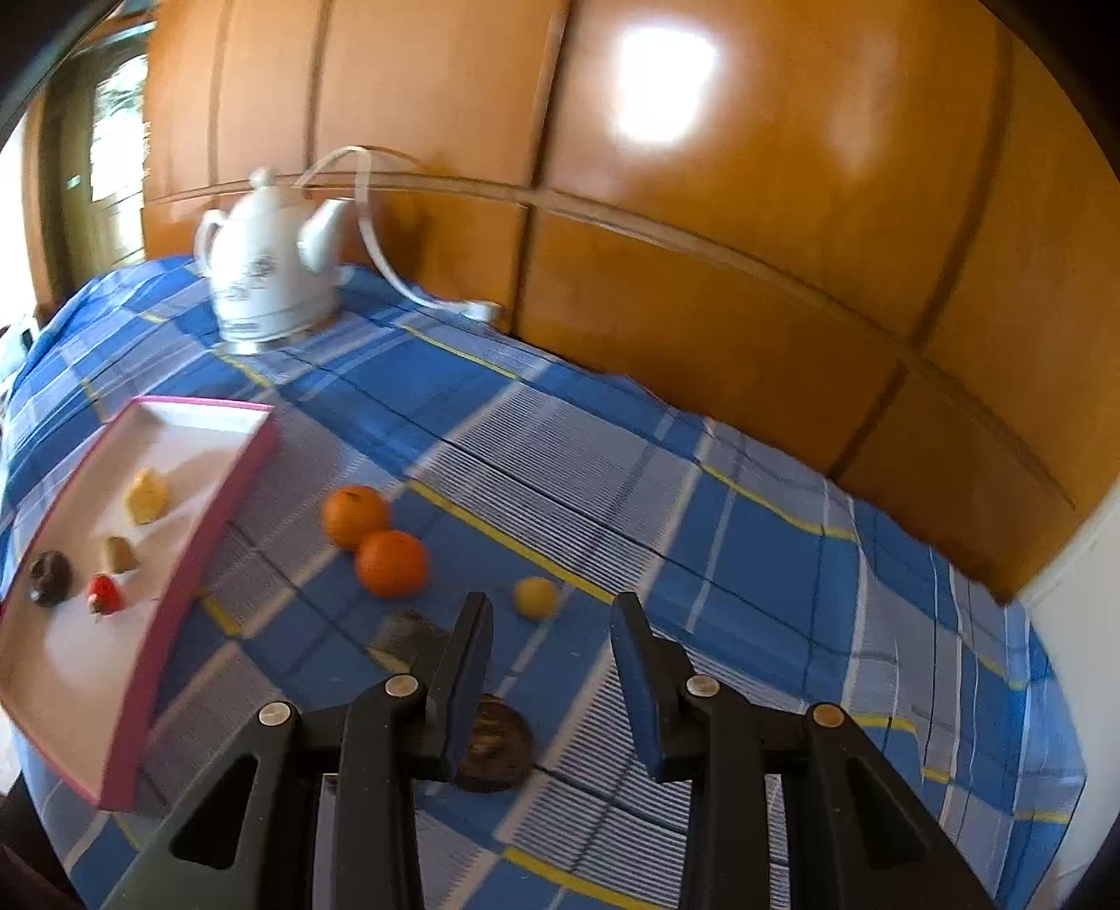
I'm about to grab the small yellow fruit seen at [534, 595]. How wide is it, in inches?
1.0 in

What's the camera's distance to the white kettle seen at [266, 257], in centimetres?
30.7 cm

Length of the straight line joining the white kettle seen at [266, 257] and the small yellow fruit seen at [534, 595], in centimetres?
39.8 cm

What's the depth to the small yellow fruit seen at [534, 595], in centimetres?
23.4 cm

